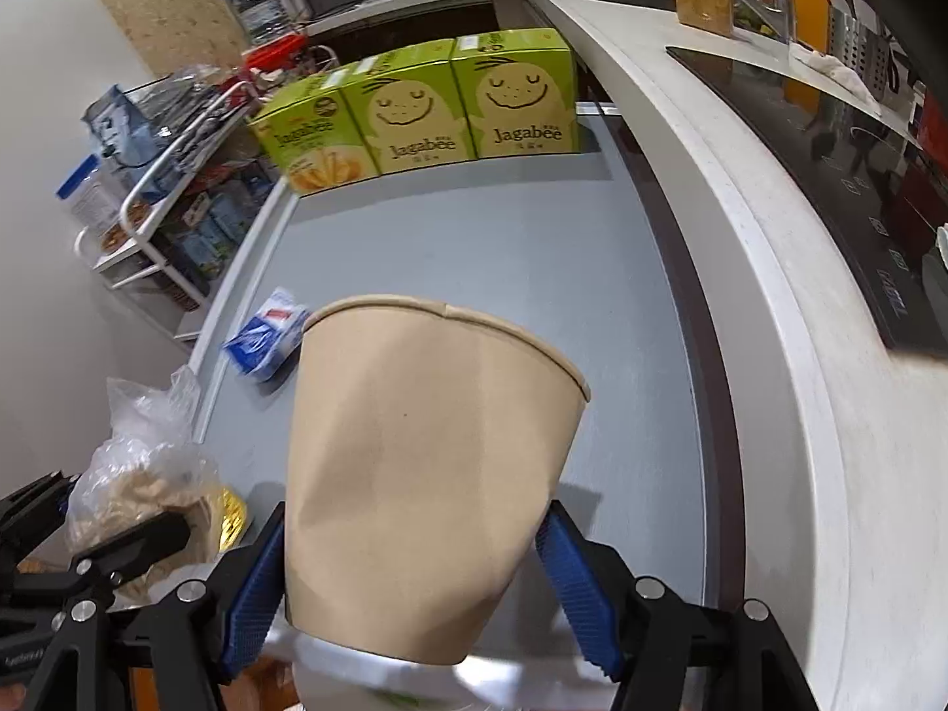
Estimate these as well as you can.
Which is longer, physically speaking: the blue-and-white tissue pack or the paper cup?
the paper cup

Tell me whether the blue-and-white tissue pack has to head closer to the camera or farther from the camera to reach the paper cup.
closer

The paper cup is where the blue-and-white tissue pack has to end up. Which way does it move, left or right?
right

